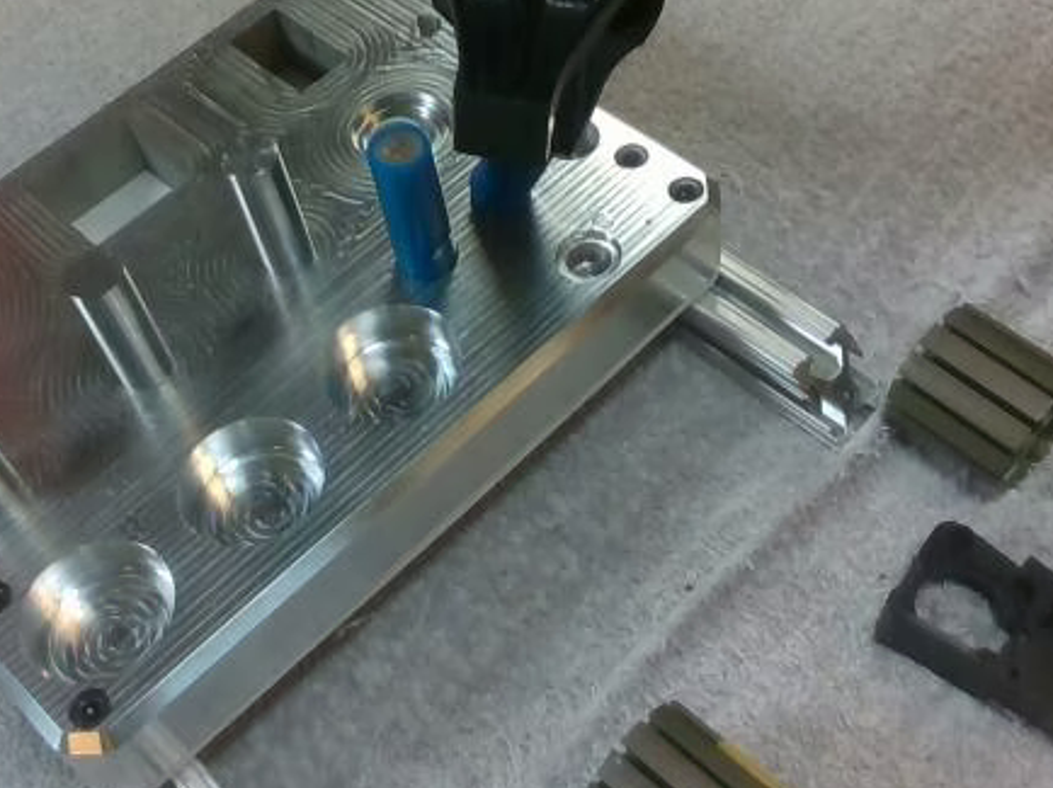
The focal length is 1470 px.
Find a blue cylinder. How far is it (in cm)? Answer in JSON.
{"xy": [401, 158], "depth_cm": 38.5}
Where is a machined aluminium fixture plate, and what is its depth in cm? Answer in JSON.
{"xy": [202, 425], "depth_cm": 40.0}
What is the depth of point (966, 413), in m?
0.40
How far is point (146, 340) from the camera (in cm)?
40.1
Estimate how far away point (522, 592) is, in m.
0.42
